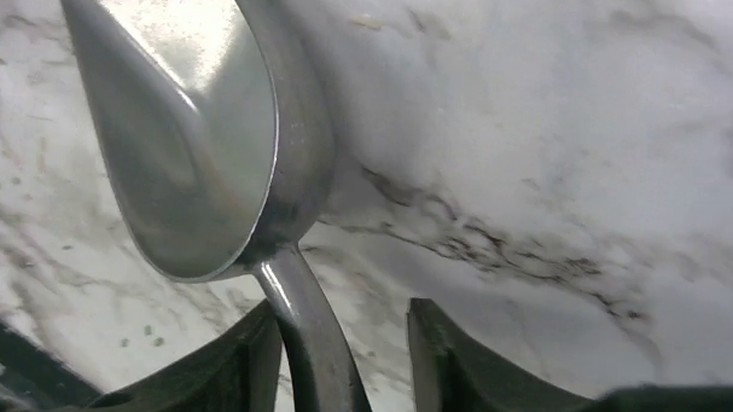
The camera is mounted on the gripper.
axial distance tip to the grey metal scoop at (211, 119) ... 2.7 cm
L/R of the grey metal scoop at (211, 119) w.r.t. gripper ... left
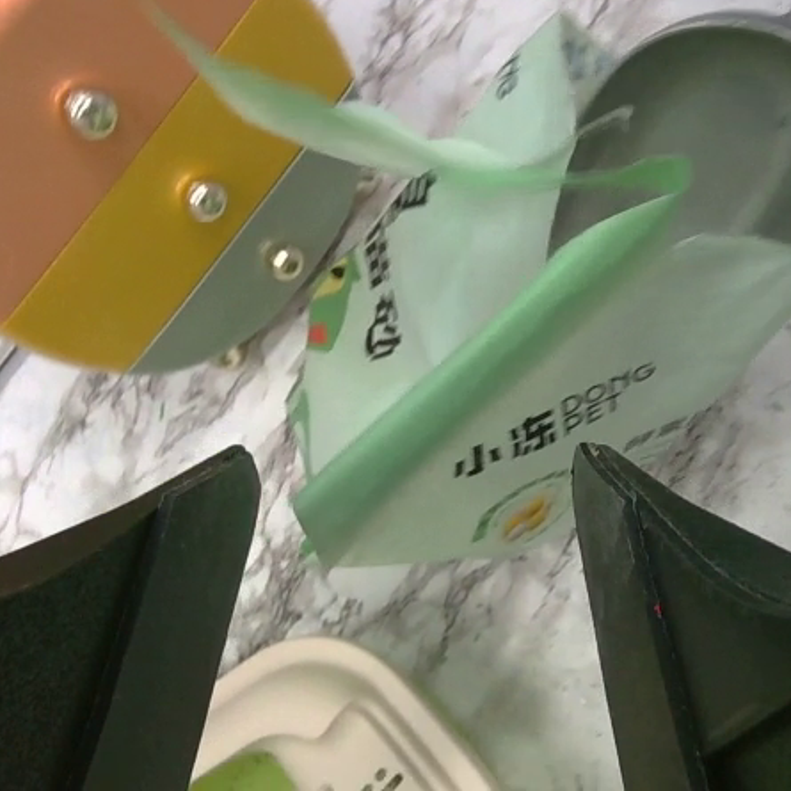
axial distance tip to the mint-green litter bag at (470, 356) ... 1.6 cm
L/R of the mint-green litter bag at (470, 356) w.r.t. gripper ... right
